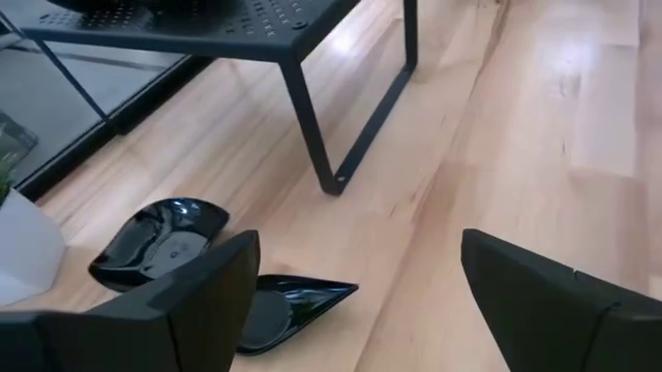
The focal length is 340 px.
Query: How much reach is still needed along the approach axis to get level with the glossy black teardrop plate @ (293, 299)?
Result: 8.6 centimeters
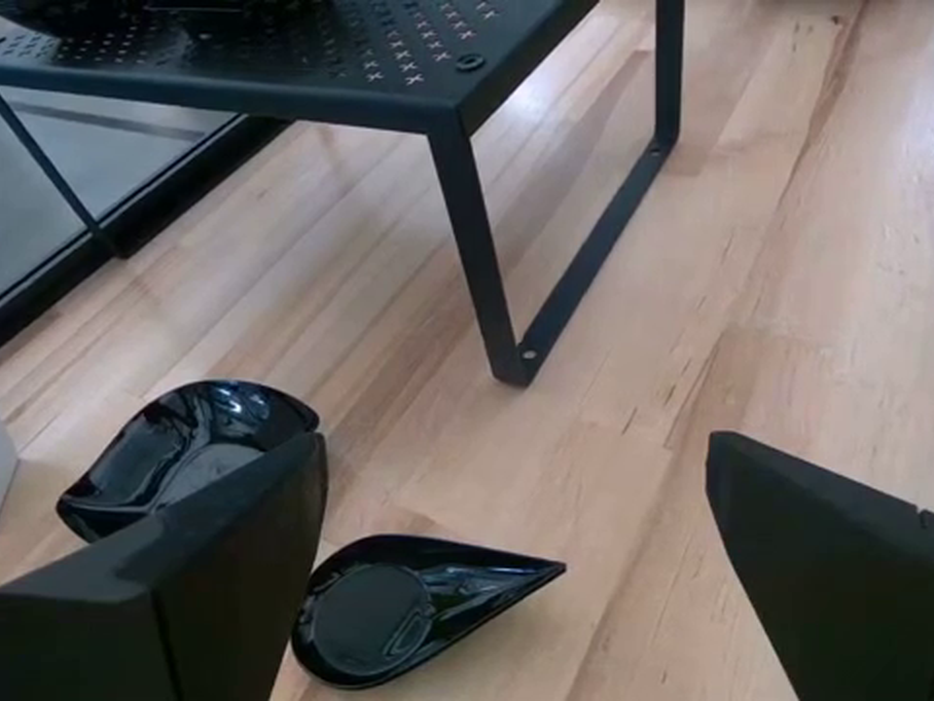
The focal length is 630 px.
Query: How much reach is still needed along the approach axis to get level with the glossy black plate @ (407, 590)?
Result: 8.3 centimeters
